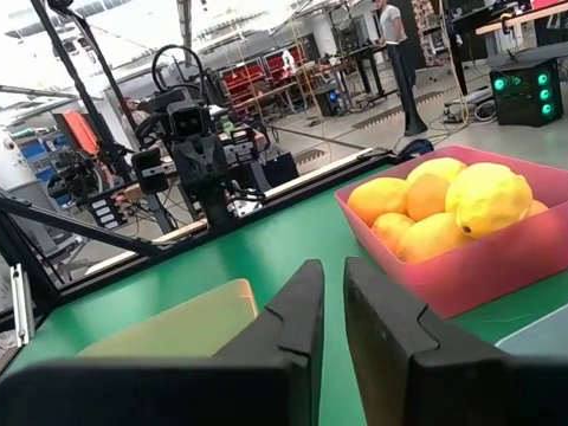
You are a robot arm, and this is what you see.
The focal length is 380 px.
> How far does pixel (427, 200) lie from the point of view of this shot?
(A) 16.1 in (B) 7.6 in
A
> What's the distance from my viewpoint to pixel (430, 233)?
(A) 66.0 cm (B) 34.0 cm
B
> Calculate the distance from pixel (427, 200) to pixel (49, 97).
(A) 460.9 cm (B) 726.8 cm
A
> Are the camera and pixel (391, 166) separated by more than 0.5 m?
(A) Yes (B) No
A
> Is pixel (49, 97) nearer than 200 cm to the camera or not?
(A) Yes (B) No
B
